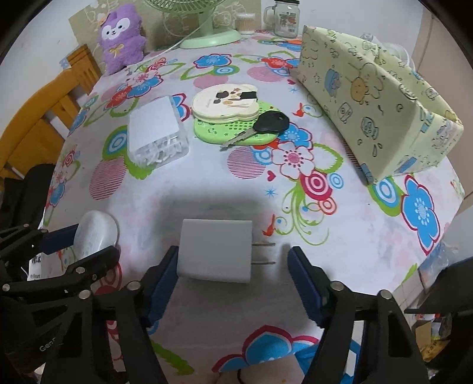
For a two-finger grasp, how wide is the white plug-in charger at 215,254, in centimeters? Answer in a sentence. The real-world width of the white plug-in charger at 215,254 is close to 4.6 cm.
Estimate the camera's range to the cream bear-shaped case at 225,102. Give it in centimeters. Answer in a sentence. The cream bear-shaped case at 225,102 appears at a camera distance of 17.8 cm.
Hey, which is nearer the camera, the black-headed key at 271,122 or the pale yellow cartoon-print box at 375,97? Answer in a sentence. In this photo, of the black-headed key at 271,122 and the pale yellow cartoon-print box at 375,97, the one closer to the camera is the pale yellow cartoon-print box.
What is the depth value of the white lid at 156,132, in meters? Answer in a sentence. The camera sees the white lid at 156,132 at a depth of 0.148 m.
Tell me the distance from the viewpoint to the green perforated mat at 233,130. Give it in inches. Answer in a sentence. From where the picture was taken, the green perforated mat at 233,130 is about 6.7 in away.
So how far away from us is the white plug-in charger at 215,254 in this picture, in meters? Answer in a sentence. The white plug-in charger at 215,254 has a depth from the camera of 0.107 m.
